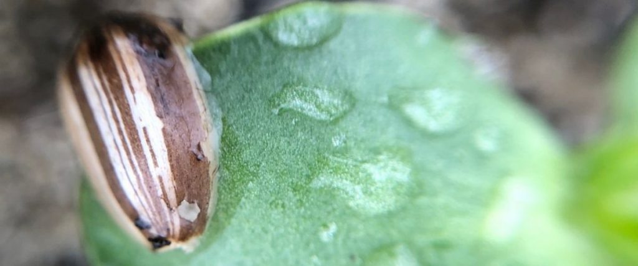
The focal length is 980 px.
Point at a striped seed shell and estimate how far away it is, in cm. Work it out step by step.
Pixel: (142, 128)
Opposite edges: (111, 14), (177, 245)
Span in pixels = sqrt((177 - 111)^2 + (245 - 14)^2) = 240 px
Real span: about 1.1 cm
Distance from the camera = focal length * real span / span in pixels = 980 * 1.1 / 240 = 4.5 cm
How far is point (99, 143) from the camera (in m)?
0.044
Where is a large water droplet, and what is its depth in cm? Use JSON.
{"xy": [366, 180], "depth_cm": 4.5}
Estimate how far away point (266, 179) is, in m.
0.043
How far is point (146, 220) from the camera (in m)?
0.043
